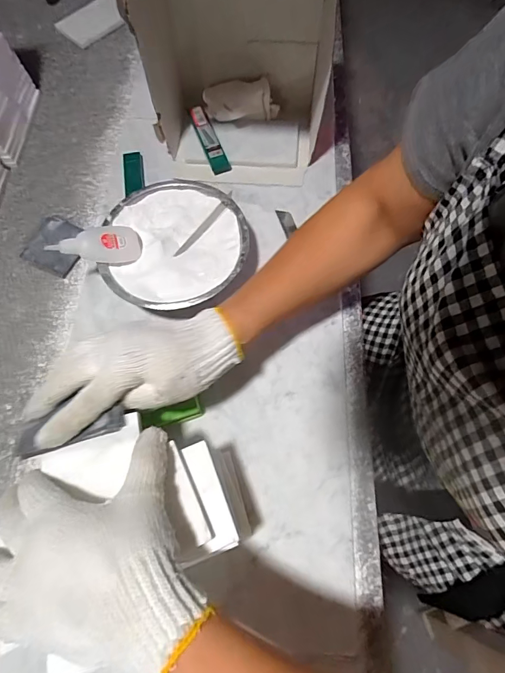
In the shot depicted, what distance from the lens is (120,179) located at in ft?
1.818

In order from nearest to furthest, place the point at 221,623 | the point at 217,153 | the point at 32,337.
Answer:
the point at 221,623 < the point at 32,337 < the point at 217,153

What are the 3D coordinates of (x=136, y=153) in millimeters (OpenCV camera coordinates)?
(-161, -255, 554)

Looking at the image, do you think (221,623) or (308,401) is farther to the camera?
(308,401)

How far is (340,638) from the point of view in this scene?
0.377 m

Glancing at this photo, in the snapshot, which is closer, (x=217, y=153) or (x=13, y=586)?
(x=13, y=586)

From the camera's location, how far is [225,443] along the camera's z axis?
426mm

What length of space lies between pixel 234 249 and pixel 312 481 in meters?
0.251

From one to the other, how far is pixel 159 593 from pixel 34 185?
53.5cm

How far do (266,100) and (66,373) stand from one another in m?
0.428

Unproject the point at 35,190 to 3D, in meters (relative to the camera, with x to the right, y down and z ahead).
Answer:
(-0.300, -0.203, 0.556)

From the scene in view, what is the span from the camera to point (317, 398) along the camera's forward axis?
0.440 metres

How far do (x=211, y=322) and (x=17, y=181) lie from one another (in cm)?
41.6

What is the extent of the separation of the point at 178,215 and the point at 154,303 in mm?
120

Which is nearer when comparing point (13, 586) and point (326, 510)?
point (13, 586)

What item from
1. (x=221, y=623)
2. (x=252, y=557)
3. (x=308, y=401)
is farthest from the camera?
(x=308, y=401)

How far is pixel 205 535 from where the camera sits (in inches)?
12.23

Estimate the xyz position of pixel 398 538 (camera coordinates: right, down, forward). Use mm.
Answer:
(177, 242, 538)

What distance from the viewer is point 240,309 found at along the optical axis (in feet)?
1.160

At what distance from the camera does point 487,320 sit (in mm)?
227

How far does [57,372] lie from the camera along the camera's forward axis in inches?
13.14

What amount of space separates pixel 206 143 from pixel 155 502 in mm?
444

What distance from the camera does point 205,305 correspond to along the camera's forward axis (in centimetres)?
43.0
